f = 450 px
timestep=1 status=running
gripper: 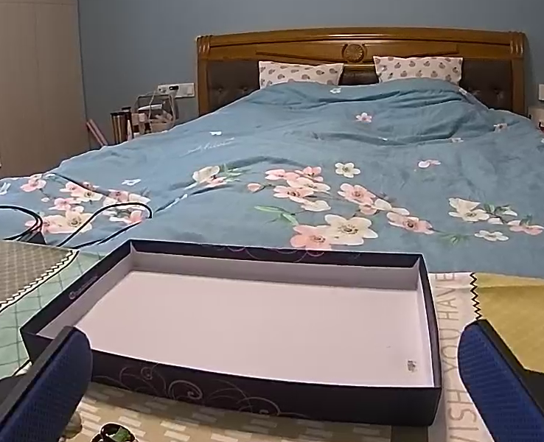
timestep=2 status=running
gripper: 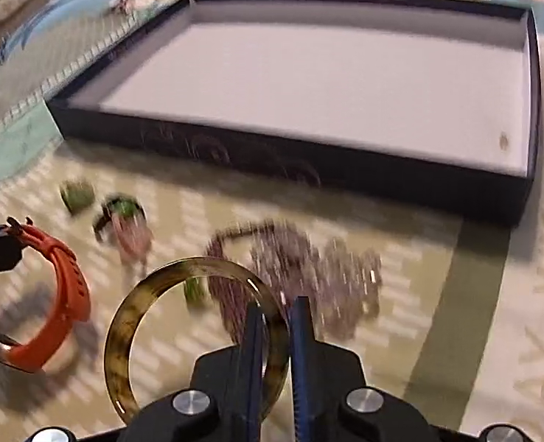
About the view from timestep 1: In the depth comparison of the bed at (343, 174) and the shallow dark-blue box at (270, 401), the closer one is the shallow dark-blue box.
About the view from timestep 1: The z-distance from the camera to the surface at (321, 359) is 32.3 centimetres.
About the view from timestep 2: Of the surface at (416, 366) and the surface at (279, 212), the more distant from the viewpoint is the surface at (279, 212).
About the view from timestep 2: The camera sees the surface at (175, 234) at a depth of 21.9 centimetres.
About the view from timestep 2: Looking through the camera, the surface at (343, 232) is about 20.1 centimetres away.
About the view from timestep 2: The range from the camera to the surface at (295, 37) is 33.6 centimetres.
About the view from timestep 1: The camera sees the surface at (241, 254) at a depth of 44.8 centimetres.
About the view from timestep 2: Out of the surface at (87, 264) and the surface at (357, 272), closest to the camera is the surface at (357, 272).
